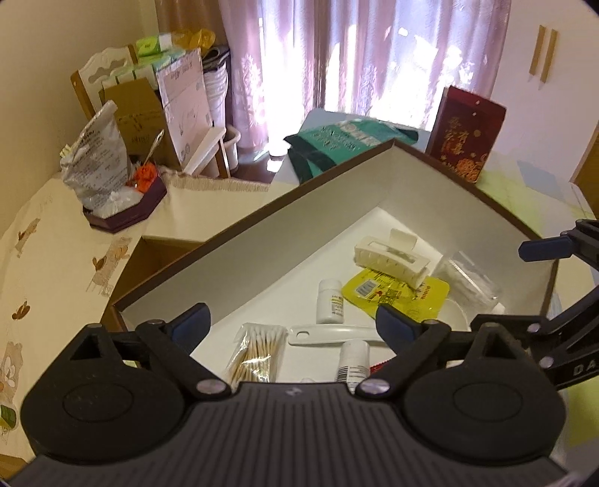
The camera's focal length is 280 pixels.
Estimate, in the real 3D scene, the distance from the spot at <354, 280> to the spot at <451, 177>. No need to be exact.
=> 16 centimeters
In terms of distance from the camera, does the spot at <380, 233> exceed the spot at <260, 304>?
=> yes
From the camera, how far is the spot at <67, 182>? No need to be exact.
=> 64 centimeters
